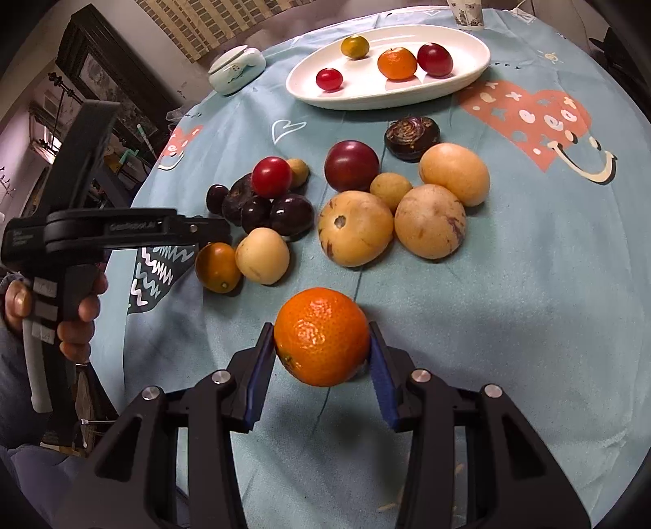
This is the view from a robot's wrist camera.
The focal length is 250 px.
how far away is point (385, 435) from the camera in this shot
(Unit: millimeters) Depth: 106 mm.
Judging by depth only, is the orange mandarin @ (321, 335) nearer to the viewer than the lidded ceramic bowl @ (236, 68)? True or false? true
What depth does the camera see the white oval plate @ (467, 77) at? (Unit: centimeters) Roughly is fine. Around 14 cm.
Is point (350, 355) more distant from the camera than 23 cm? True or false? false
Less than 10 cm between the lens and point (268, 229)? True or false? false
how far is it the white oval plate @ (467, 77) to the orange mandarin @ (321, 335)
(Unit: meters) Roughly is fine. About 0.23 m apart.
